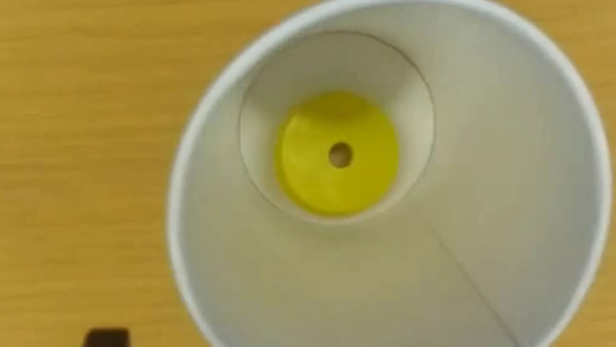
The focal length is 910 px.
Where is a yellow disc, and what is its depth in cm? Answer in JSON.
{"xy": [341, 189], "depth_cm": 28.2}
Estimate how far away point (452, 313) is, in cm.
21.2
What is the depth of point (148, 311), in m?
0.305
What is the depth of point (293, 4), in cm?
27.4
